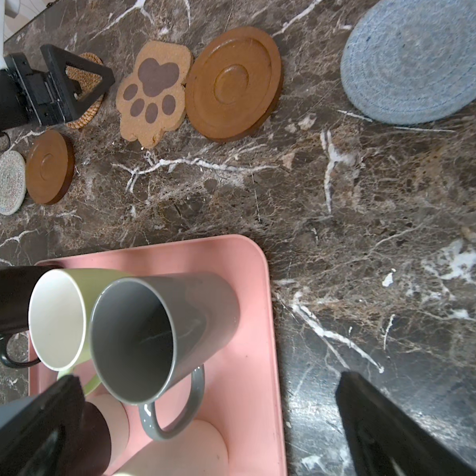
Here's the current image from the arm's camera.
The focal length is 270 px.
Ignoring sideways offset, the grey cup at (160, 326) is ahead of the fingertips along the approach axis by 13 centimeters.
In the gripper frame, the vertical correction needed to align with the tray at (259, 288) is 7 centimeters down.
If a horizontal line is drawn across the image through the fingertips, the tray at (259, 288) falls above it.
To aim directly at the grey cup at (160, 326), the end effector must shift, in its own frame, down.
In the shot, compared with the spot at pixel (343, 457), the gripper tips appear higher.
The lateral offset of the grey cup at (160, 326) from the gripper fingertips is 4 centimeters to the left.
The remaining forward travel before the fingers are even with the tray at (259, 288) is 15 centimeters.
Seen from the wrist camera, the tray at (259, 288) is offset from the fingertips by 5 centimeters to the right.
